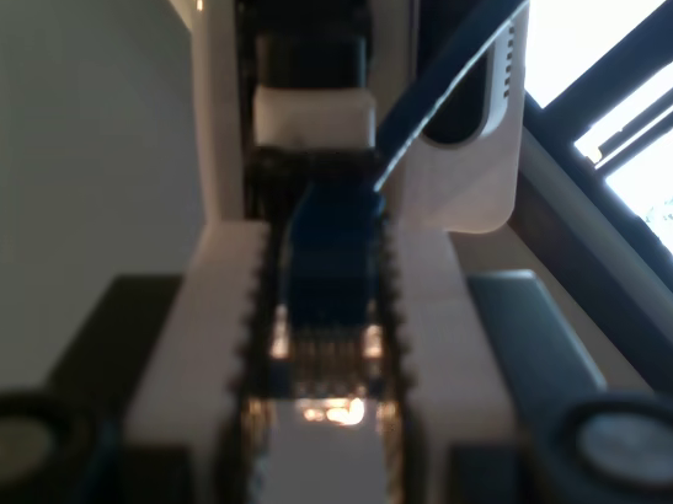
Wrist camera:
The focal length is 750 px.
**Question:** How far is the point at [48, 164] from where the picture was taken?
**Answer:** 1.635 metres

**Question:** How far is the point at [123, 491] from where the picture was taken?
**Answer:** 0.068 metres

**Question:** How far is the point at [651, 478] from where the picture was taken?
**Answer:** 0.068 metres

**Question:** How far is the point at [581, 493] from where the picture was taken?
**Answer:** 0.068 metres

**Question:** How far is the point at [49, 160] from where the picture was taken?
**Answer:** 1.637 metres

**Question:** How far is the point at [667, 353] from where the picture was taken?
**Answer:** 2.257 metres

